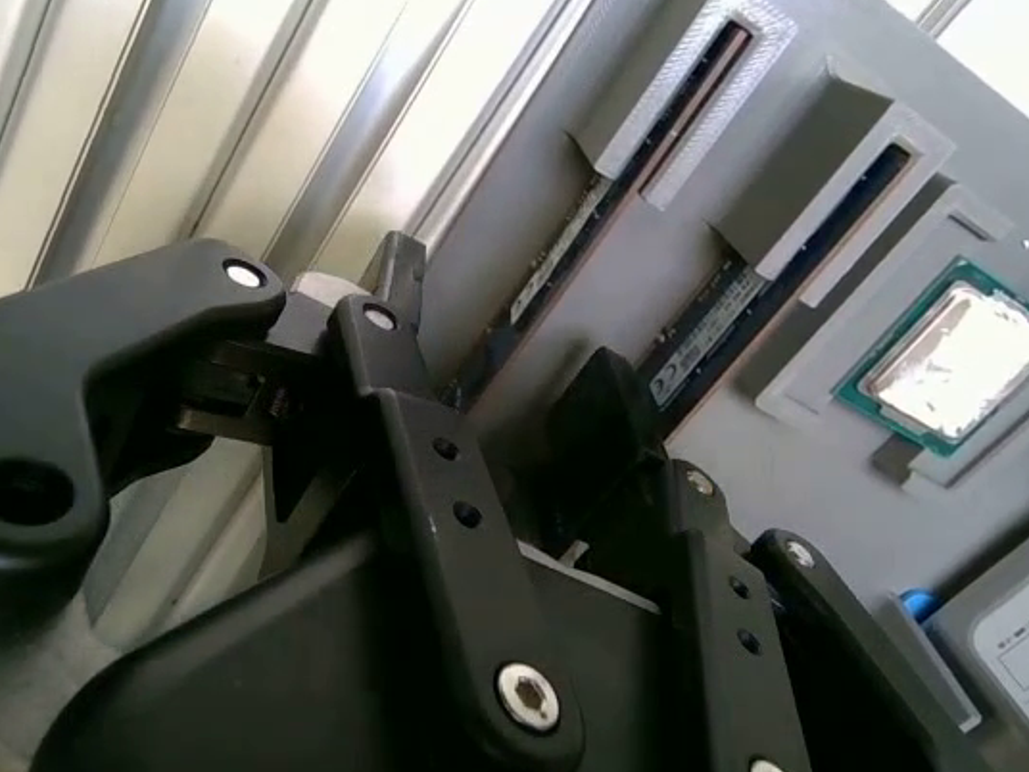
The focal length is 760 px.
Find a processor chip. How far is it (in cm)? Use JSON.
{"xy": [968, 342], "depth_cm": 15.6}
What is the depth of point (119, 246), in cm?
15.8
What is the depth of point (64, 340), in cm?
7.6
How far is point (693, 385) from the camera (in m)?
0.146
